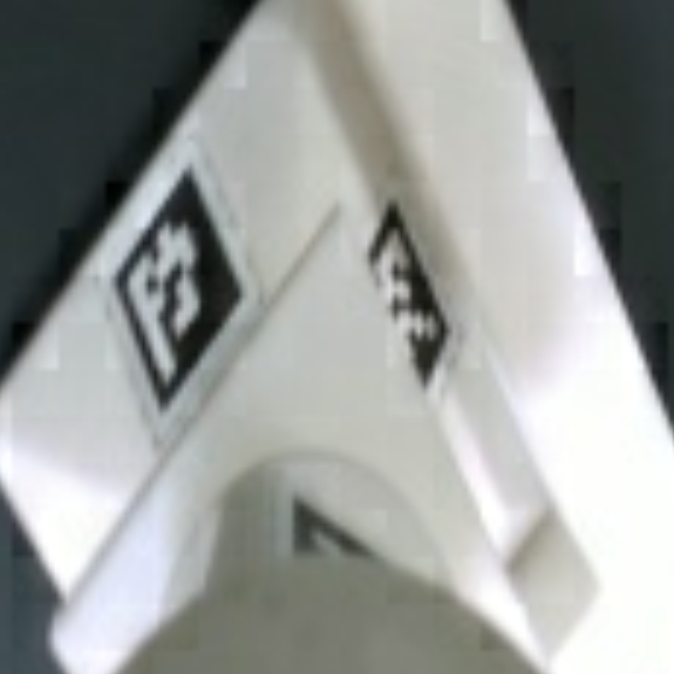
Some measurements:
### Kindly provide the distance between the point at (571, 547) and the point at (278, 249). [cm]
6.7 cm

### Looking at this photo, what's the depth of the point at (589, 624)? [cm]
18.4 cm

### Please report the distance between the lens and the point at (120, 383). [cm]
17.5 cm

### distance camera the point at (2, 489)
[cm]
18.1 cm

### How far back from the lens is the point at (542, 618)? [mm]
186 mm

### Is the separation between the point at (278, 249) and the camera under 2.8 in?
nope

